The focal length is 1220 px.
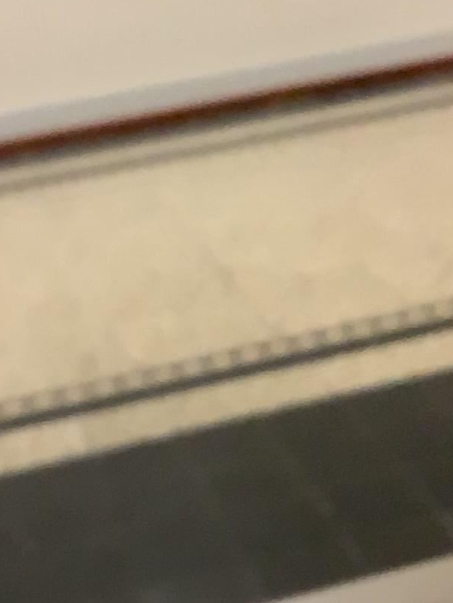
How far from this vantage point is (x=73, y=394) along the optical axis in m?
3.18

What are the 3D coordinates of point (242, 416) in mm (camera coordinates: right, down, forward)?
(39, 278, 2951)

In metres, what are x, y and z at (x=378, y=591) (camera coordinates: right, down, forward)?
(0.27, 0.52, 2.20)

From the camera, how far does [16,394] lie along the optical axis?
3.22 meters

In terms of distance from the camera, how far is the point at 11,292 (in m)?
3.97

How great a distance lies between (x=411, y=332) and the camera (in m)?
3.29

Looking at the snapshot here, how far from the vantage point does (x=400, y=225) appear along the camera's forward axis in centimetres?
411

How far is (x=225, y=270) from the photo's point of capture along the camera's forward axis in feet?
12.9

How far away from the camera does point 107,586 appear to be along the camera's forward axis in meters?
2.34

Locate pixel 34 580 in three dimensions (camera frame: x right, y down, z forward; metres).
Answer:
(-0.38, 0.55, 2.39)

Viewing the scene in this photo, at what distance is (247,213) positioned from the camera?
443cm

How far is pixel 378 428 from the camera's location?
281 centimetres
